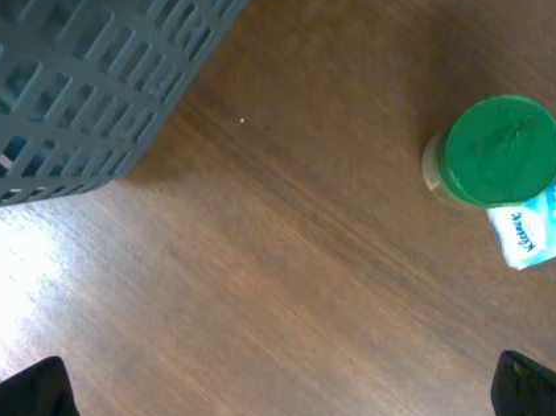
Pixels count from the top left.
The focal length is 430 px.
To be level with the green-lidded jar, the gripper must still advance 17.4 cm.
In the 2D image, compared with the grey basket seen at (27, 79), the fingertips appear lower.
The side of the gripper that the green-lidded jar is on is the right.
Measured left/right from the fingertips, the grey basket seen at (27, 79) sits 11.2 cm left.
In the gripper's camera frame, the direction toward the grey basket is up.
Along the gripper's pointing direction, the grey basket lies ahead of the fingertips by 12.4 cm.
